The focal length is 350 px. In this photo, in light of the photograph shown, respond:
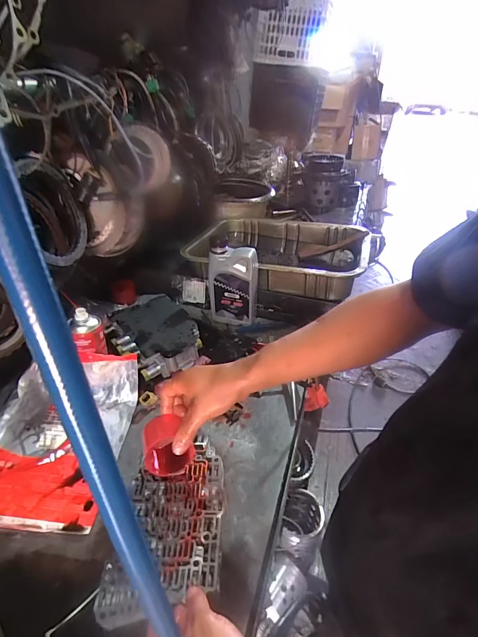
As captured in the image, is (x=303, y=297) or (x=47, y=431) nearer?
(x=47, y=431)

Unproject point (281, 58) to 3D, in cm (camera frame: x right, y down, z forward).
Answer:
(17.9, -110.3, 148.9)

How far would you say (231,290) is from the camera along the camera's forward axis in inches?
32.99

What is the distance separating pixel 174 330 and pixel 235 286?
0.583 feet

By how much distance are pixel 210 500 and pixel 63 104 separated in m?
0.677

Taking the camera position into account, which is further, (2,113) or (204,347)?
(204,347)

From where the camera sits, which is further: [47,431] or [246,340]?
[246,340]

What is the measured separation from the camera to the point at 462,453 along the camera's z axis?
0.809 ft

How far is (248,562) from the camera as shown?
479 millimetres

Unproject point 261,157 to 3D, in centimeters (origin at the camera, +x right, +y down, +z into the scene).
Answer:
(8.7, -61.9, 134.7)

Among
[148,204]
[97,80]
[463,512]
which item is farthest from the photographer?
[148,204]

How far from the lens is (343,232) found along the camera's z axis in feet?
3.572

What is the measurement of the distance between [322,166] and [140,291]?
0.848 m

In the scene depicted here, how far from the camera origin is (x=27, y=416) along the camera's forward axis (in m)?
0.678

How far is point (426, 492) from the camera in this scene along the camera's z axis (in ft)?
0.882

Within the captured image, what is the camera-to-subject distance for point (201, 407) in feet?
1.423

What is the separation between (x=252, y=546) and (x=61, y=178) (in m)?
0.685

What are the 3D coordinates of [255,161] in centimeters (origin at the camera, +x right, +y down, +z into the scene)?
(6.3, -60.6, 135.2)

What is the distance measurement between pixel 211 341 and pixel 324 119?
213.1cm

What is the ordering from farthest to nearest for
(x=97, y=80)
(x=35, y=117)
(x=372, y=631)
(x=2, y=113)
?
1. (x=97, y=80)
2. (x=35, y=117)
3. (x=2, y=113)
4. (x=372, y=631)

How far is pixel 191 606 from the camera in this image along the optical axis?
0.353 meters

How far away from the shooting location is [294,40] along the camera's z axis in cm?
144.6

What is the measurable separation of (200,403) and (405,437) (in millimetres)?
230
